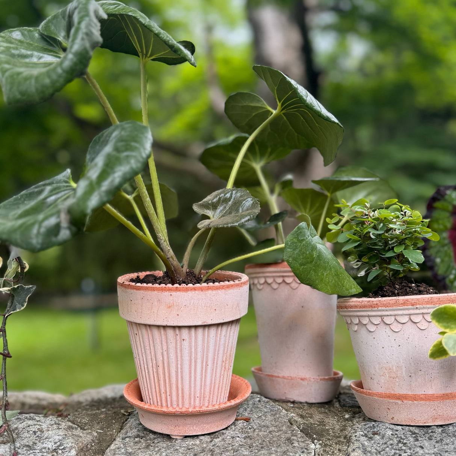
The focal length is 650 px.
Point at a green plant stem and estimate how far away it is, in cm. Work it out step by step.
Location: (151, 159)
Edges: (142, 59), (168, 242)
Apparent span = √((168 − 142)² + (242 − 59)²) = 185 px
Actual span ≈ 24.7 cm
Depth = focal length × actual span ÷ apparent span = 650 × 24.7 ÷ 185 = 86.8 cm
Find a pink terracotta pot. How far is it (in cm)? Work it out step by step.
Location: (183, 338)
Edges: (180, 407), (186, 285)
Apparent span = √((186 − 180)² + (407 − 285)²) = 122 px
Actual span ≈ 15.3 cm
Depth = focal length × actual span ÷ apparent span = 650 × 15.3 ÷ 122 = 81.5 cm
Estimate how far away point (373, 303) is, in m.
0.82
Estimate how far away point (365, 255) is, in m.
0.87
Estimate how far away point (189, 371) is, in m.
0.81
